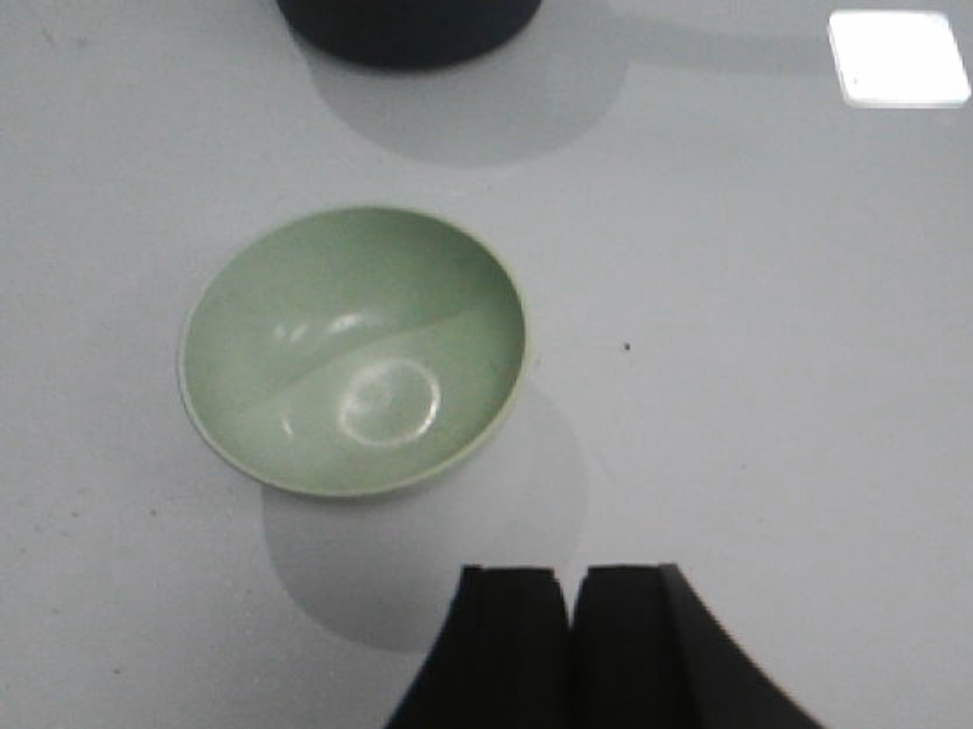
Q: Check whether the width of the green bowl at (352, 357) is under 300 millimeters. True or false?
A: true
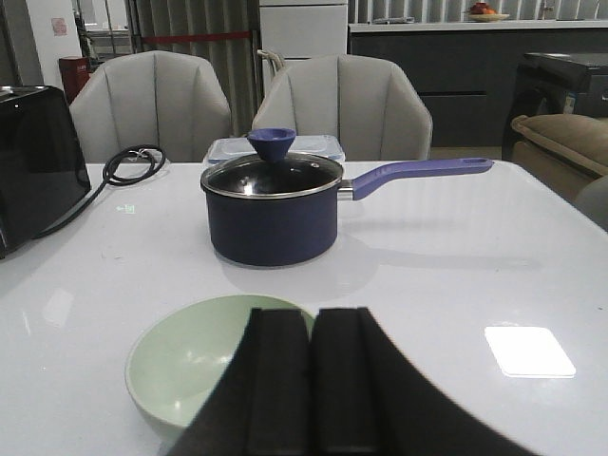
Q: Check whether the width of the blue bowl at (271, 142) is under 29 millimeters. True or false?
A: false
